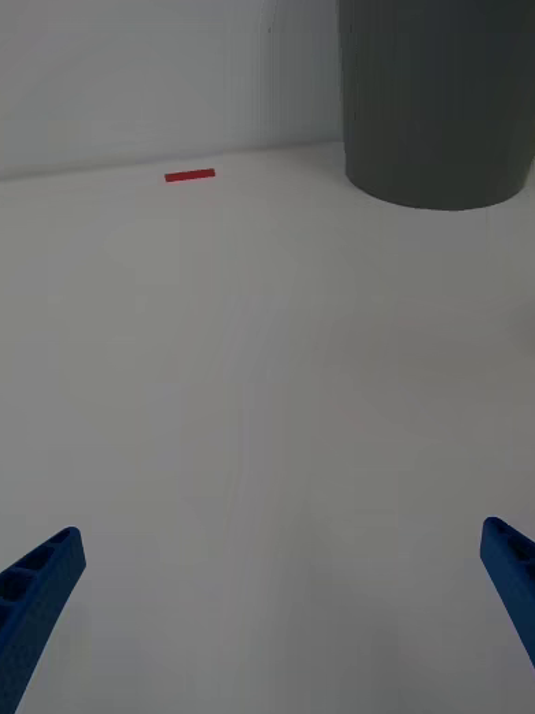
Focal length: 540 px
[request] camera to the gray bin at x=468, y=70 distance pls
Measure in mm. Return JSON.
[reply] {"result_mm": 360}
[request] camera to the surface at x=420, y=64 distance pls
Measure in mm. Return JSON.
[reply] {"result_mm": 366}
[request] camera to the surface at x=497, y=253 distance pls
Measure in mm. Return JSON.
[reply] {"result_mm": 375}
